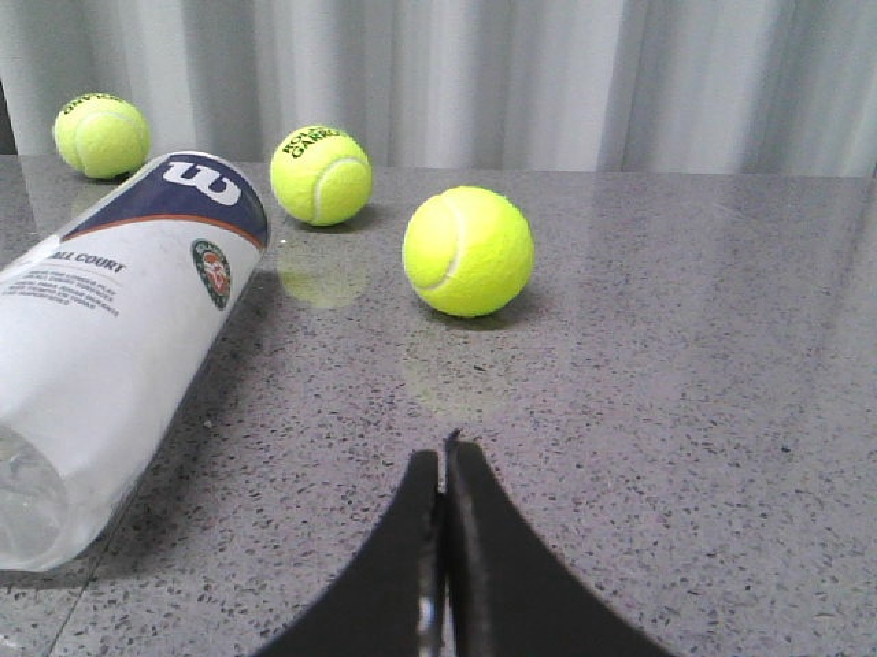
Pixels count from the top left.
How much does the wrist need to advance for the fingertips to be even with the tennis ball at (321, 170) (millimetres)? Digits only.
341
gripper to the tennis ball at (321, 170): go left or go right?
left
